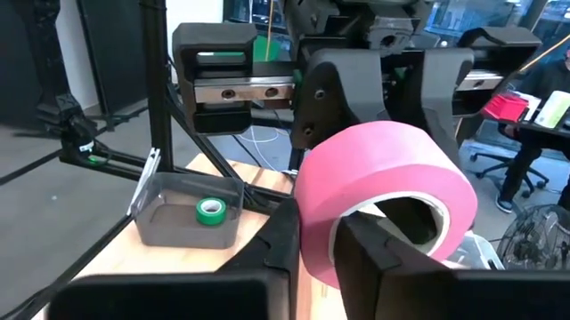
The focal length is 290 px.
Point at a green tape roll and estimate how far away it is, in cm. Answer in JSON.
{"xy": [210, 207], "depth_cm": 63.0}
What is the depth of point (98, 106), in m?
2.589
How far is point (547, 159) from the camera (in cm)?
341.6
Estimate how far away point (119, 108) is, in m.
2.803
